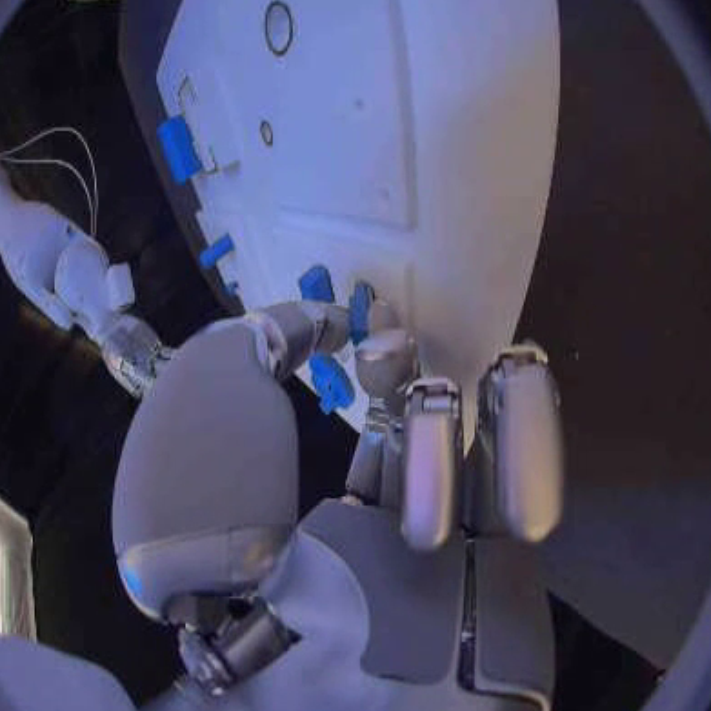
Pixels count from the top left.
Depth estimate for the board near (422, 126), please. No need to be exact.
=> 0.07 m.
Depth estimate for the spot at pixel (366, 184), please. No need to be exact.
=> 0.10 m.
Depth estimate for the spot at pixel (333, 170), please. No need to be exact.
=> 0.10 m.
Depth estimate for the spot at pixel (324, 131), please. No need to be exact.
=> 0.09 m.
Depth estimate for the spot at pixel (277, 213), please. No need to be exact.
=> 0.16 m.
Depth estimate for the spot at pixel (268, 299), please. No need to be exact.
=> 0.25 m.
